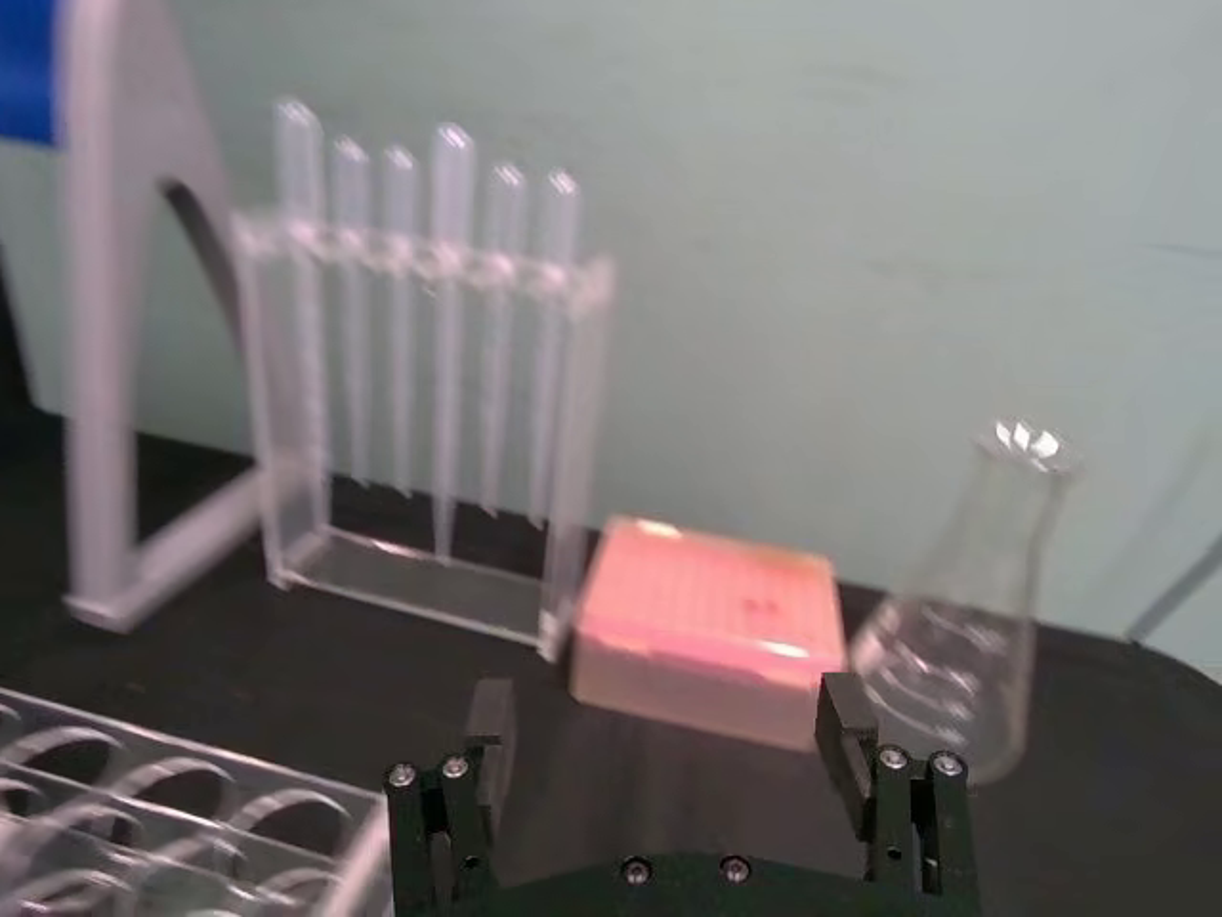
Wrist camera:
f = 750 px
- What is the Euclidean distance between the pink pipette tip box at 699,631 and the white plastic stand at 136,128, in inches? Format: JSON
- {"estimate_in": 12.3}
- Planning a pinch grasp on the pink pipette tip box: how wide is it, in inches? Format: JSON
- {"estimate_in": 4.5}
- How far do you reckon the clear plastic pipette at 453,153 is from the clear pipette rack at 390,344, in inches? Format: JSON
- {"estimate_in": 20.6}
